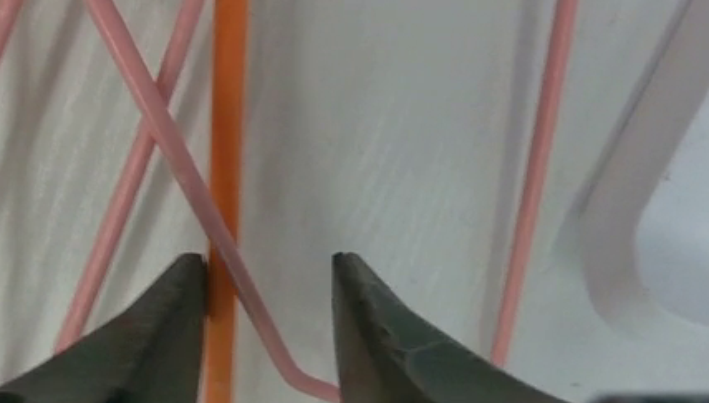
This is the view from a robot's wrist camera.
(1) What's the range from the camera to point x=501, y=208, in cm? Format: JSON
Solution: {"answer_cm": 18.2}
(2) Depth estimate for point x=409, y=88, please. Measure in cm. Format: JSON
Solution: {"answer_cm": 16.5}
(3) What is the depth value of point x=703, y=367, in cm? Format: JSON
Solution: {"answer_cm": 21.8}
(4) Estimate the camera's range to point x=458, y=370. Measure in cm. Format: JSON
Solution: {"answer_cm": 8.7}
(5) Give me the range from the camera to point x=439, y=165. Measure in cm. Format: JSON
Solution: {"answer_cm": 17.3}
